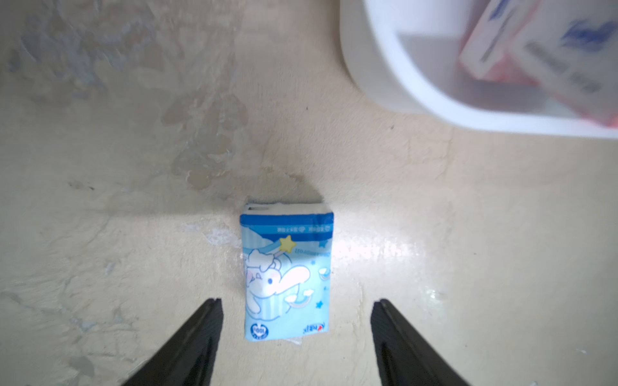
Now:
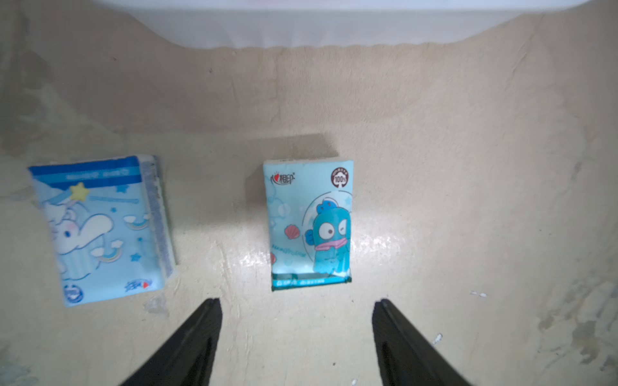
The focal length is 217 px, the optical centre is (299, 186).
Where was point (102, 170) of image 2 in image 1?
[308, 225]
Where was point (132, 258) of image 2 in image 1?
[317, 305]
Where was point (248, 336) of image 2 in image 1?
[366, 368]
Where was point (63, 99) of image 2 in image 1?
[253, 142]
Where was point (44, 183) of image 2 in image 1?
[256, 232]
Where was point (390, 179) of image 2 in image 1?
[529, 241]
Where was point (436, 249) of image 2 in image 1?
[554, 307]
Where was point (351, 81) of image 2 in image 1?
[518, 147]
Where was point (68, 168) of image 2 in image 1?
[279, 221]
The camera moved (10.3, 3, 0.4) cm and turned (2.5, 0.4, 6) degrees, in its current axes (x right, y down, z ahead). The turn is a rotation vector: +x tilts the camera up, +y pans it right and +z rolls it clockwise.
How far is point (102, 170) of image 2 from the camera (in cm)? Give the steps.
Match in image 1: (308, 225)
Lens distortion: small
Without the rotation = (308, 225) rotated by (-2.5, -0.4, -6) degrees = (311, 234)
Parallax in x = 311 - 102 = 209 px
Pixels from centre = 311 - 299 = 12 px
Depth = (focal length · move right - pixels from centre · move ahead) / parallax = (217 · 10.3 - 12 · 0.4) / 209 = (2235.1 - 4.8) / 209 = 2230.3 / 209 = 10.7 cm
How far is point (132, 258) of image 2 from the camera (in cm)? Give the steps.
Match in image 1: (317, 305)
Lens distortion: small, but non-square pixels can throw off triangulation
Estimated depth ≈ 11.5 cm
